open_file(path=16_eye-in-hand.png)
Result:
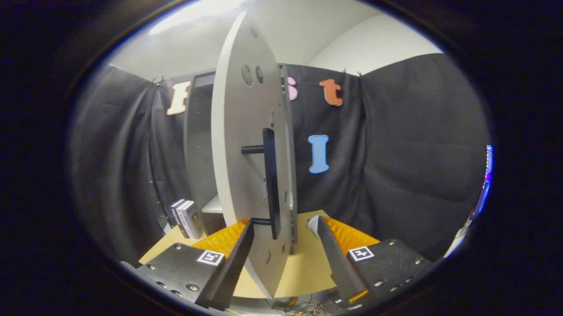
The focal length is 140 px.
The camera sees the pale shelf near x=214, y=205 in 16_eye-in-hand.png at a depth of 0.51 m.
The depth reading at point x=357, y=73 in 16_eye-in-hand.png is 1.00 m.
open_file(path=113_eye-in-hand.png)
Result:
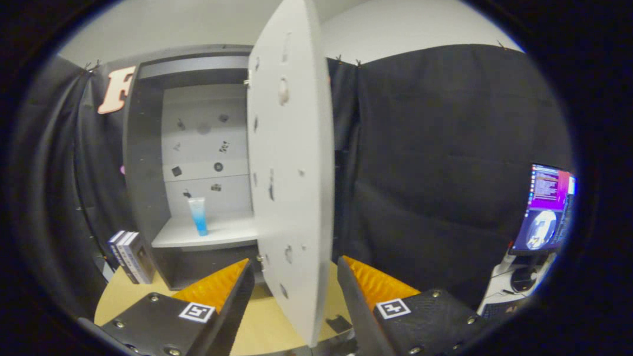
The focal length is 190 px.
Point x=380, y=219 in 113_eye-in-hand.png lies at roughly 1.16 m from the camera.
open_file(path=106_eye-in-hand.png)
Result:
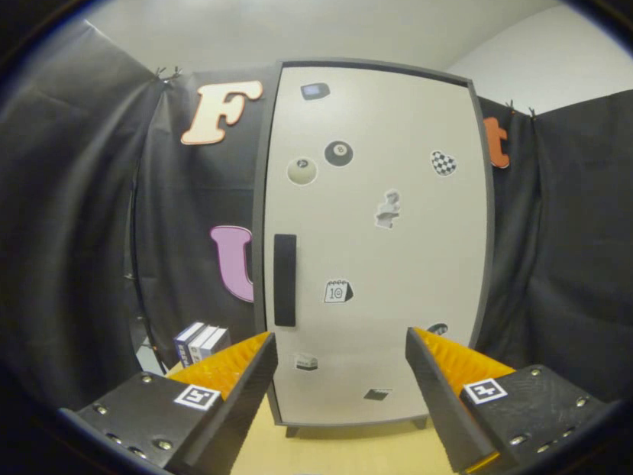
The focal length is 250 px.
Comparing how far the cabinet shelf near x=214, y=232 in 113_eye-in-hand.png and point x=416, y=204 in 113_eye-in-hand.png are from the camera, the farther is point x=416, y=204 in 113_eye-in-hand.png.
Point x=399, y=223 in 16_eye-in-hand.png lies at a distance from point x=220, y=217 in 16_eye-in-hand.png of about 1.19 m.
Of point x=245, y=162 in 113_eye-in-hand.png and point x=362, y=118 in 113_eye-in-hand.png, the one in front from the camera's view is point x=245, y=162 in 113_eye-in-hand.png.
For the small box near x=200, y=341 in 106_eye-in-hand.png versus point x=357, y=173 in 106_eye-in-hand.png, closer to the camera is point x=357, y=173 in 106_eye-in-hand.png.
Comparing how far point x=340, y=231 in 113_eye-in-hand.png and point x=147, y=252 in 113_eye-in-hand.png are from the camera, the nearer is point x=147, y=252 in 113_eye-in-hand.png.
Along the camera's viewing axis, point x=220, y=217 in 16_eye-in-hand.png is 0.65 m out.
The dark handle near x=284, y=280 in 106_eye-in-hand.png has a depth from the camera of 0.33 m.
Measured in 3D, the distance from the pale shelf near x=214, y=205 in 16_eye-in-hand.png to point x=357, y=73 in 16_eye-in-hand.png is 1.63 m.
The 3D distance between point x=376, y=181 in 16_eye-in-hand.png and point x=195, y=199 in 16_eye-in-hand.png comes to 1.20 m.
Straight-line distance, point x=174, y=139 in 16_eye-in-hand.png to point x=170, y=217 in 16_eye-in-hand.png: 0.71 m.
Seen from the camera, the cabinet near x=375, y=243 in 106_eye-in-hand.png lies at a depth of 0.35 m.
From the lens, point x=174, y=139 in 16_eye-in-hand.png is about 0.79 m away.
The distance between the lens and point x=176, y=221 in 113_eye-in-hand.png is 0.57 m.
